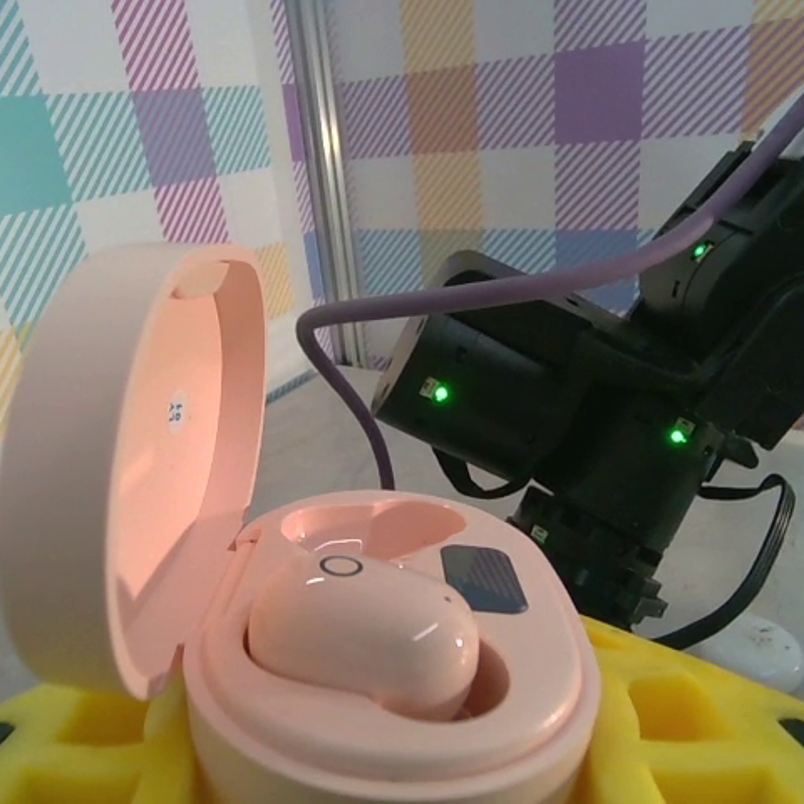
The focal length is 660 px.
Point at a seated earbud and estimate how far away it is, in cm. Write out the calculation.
Pixel: (364, 628)
Endpoints: (257, 594), (476, 663)
Size in pixels = sqrt((476 - 257)^2 + (663 - 594)^2) = 230 px
True size ≈ 2.1 cm
Depth = focal length * true size / size in pixels = 660 * 2.1 / 230 = 6.0 cm
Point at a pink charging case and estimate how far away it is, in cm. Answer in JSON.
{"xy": [364, 762], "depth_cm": 4.6}
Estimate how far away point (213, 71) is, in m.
0.69
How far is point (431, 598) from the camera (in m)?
0.06
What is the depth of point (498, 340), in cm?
22.2
